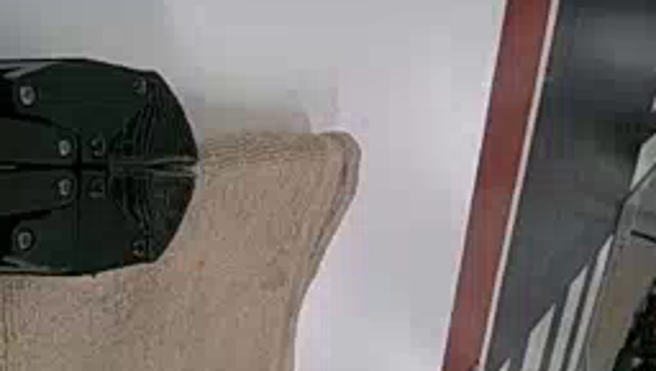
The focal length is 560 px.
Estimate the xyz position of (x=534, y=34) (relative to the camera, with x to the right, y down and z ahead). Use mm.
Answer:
(1061, -777, 2736)

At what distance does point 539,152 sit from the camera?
3321 millimetres

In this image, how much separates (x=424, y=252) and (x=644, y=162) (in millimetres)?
6913

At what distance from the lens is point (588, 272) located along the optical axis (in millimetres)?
5514

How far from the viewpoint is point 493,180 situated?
2.947 meters

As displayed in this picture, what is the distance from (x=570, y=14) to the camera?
3013 mm

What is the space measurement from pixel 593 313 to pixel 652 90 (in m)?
2.632

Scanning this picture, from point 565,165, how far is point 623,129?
1598 mm

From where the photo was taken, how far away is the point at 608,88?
410.1 cm

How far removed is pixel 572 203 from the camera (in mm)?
4237

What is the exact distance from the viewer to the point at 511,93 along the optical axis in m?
2.756

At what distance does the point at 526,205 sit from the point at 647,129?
3.338 metres

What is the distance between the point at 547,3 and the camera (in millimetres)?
2723

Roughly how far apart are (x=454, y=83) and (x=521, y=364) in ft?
14.921

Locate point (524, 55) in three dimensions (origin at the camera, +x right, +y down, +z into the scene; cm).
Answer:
(99.1, -66.0, 269.8)

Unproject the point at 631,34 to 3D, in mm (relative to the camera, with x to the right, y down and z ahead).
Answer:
(2422, -1207, 4163)

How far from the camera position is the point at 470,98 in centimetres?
45.6
